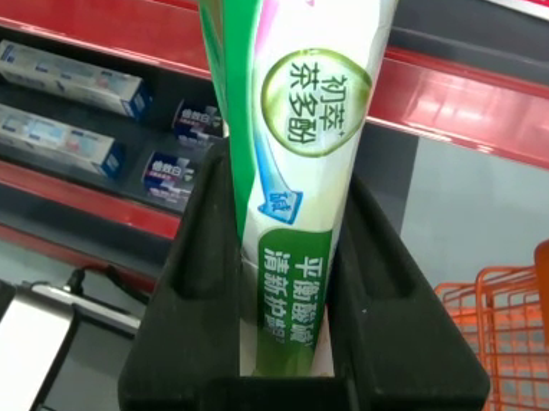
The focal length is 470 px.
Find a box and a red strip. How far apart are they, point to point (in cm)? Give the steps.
Box: at (36, 69), depth: about 66.4 cm
Red strip: at (88, 200), depth: about 66.6 cm
Difference across the image: about 19.9 cm
Depth difference = 66.6 - 66.4 = 0.2 cm
Total distance = sqrt(difference across the image^2 + depth difference^2) = sqrt(19.9^2 + 0.2^2) = 19.9 cm
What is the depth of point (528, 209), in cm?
107.9
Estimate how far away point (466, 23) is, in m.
0.224
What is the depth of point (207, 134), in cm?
65.5
